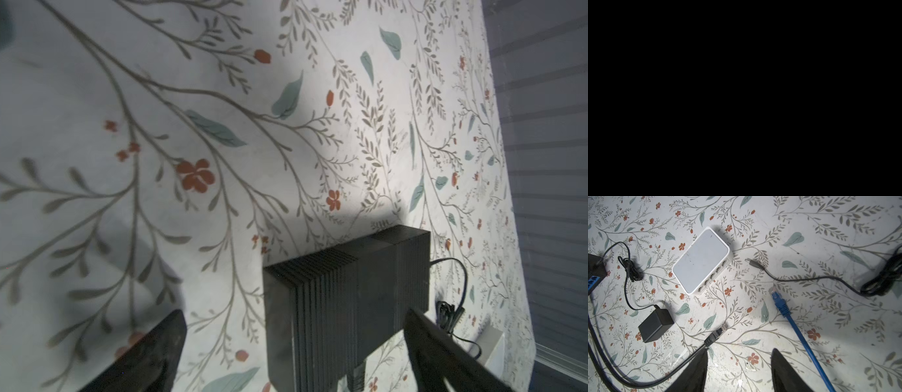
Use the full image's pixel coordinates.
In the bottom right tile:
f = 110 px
Query: move needed by the fingertips to reach the blue network plug at 775,296, gripper frame
In cm, please. Reply in plain English.
Result: The move is 5.4 cm to the right, 1.1 cm up and 7.7 cm forward.
Query: Is the grey barrel plug at 751,262 left or right of the robot hand? Reply in plain English.
Result: Confirmed: right.
Query: Up-down offset from the TCP line to the white switch at 701,261, per the wrist camera? In cm, please. Reply in plain English.
Result: 4.5 cm up relative to the gripper axis.
